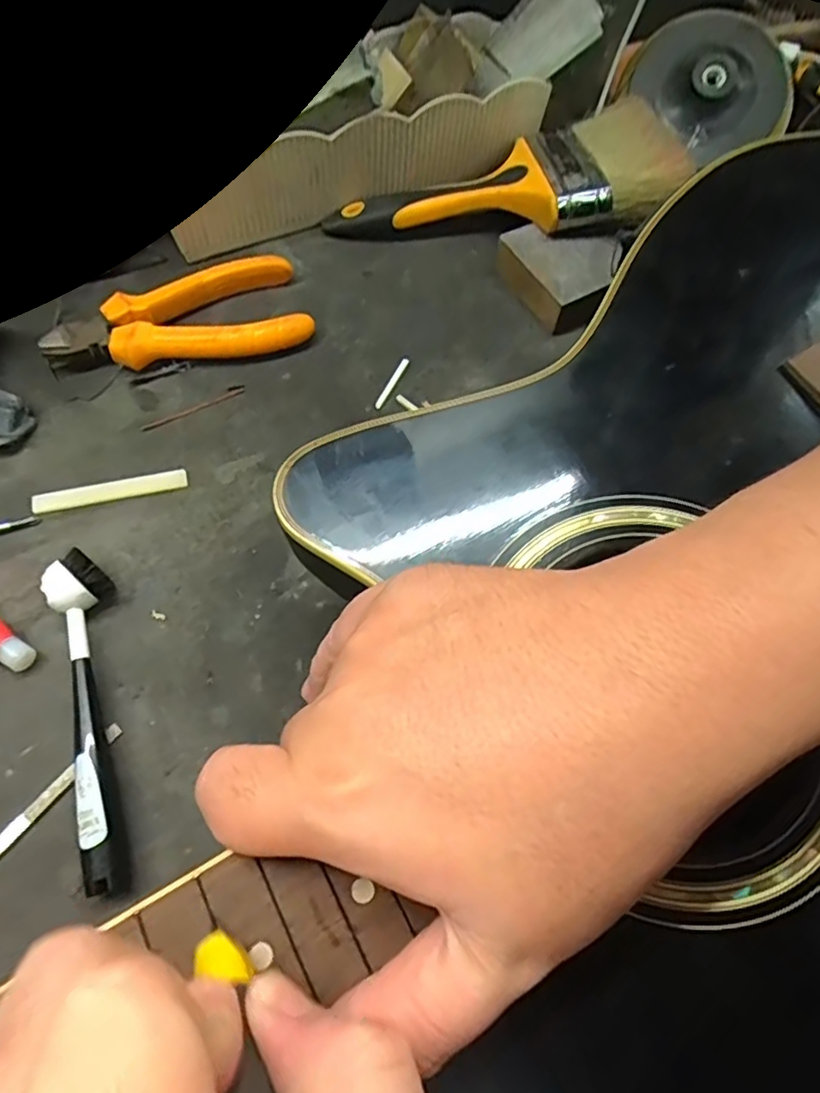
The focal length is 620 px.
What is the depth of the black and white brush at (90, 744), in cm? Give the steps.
Edges: (71, 549), (120, 894)
Physical size parallel to the image plane ≈ 15.8 cm
Apparent size = sqrt((120 - 71)^2 + (894 - 549)^2) = 348 px
Depth = focal length * physical size / apparent size = 620 * 15.8 / 348 = 28.1 cm
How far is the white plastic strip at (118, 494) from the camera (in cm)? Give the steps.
Edges: (31, 506), (188, 477)
Physical size parallel to the image plane ≈ 8.8 cm
Apparent size = sqrt((188 - 31)^2 + (506 - 477)^2) = 160 px
Depth = focal length * physical size / apparent size = 620 * 8.8 / 160 = 34.1 cm
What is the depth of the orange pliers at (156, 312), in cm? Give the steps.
Edges: (42, 338), (290, 282)
Physical size parallel to the image plane ≈ 15.7 cm
Apparent size = sqrt((290 - 42)^2 + (338 - 282)^2) = 254 px
Depth = focal length * physical size / apparent size = 620 * 15.7 / 254 = 38.3 cm
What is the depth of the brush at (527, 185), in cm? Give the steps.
Edges: (324, 233), (652, 108)
Physical size parallel to the image plane ≈ 24.1 cm
Apparent size = sqrt((652 - 324)^2 + (233 - 108)^2) = 351 px
Depth = focal length * physical size / apparent size = 620 * 24.1 / 351 = 42.6 cm
